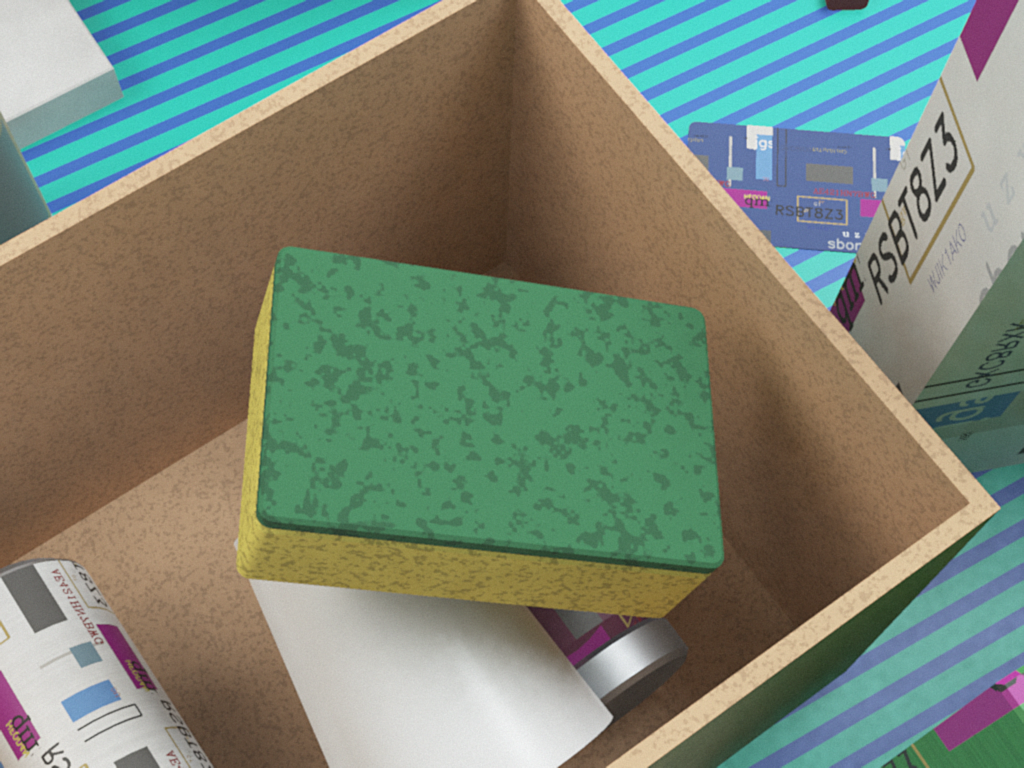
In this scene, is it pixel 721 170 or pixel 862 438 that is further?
pixel 721 170

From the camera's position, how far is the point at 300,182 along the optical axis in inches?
17.74

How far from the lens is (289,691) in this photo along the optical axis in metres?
0.519

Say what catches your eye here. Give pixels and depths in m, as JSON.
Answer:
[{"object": "sponge", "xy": [477, 439], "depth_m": 0.372}]

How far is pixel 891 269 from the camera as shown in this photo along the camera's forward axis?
0.476 meters

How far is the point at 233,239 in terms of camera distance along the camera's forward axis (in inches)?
17.84

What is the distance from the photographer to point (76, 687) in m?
0.442

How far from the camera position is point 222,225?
1.455ft

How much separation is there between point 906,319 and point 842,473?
0.068m

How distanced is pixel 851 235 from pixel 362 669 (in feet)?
0.944

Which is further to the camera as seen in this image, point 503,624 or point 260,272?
point 260,272

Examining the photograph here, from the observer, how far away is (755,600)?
0.535 metres

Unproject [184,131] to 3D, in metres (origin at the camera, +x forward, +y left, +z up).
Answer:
(0.610, 0.129, 0.100)

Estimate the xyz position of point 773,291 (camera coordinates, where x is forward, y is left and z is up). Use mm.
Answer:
(403, -68, 24)

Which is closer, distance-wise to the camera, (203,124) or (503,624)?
(503,624)

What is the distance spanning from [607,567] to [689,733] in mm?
46

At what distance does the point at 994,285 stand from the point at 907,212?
56 millimetres

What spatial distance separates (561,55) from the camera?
43.7cm
